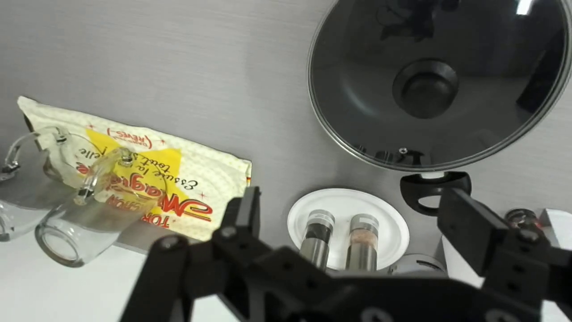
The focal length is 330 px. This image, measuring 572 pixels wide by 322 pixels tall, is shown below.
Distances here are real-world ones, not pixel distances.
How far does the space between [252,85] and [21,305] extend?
730 mm

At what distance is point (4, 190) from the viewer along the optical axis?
649 mm

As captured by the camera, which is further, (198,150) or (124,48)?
(198,150)

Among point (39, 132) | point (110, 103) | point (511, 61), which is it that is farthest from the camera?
point (39, 132)

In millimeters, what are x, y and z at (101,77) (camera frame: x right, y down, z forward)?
(-348, -159, 613)

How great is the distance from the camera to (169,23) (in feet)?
1.68

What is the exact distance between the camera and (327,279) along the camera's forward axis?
8.7 cm

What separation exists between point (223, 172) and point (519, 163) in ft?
1.65

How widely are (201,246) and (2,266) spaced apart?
0.97 meters

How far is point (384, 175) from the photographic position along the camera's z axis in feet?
1.84

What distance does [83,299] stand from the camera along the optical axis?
755 mm

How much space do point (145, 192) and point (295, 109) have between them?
44.9 centimetres

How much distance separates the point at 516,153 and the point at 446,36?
0.675ft

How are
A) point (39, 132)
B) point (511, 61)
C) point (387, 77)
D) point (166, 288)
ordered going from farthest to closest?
point (39, 132) > point (387, 77) > point (511, 61) > point (166, 288)

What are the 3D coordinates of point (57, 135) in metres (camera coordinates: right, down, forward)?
(-0.499, -0.058, 0.712)

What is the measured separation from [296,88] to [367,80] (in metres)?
0.11

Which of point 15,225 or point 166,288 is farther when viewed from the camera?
point 15,225

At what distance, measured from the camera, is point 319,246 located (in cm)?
60.0

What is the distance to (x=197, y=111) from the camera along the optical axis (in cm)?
59.5

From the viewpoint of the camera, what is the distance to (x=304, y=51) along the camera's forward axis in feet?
1.56

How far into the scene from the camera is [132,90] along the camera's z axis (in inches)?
23.98

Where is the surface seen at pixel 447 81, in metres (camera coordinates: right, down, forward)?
(0.149, -0.076, 0.306)

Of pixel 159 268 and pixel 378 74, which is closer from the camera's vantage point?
pixel 159 268
